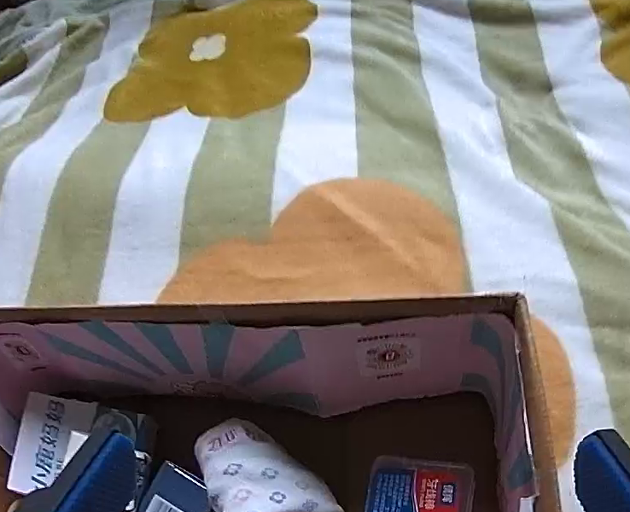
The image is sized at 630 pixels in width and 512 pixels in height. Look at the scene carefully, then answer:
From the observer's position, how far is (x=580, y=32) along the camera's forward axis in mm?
497

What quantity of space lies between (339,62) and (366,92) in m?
0.062

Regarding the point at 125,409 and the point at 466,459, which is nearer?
the point at 466,459

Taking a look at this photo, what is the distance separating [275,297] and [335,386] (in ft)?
0.356

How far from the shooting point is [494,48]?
521 mm

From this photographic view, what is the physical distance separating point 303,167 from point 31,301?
0.821 ft

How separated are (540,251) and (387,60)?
280 millimetres

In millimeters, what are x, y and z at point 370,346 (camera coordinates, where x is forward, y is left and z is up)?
(239, -25, -41)

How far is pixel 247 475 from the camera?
0.227 meters

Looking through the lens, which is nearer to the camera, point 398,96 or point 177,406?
point 177,406

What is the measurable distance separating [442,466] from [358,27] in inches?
18.89

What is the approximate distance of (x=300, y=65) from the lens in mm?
524

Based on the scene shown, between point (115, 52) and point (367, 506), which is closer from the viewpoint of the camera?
point (367, 506)

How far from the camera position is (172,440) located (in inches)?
11.77

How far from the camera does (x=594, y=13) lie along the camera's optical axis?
0.503 metres

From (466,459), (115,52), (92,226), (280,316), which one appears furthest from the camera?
(115,52)

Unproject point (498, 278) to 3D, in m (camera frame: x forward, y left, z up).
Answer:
(0.326, -0.119, -0.014)

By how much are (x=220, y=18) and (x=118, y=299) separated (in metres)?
0.398

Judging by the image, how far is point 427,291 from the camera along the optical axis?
0.335 meters

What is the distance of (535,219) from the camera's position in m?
0.348

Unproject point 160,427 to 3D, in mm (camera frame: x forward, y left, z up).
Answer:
(304, 97, -105)

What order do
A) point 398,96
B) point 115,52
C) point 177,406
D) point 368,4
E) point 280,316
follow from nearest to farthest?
point 280,316, point 177,406, point 398,96, point 368,4, point 115,52

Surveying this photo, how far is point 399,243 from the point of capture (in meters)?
0.360
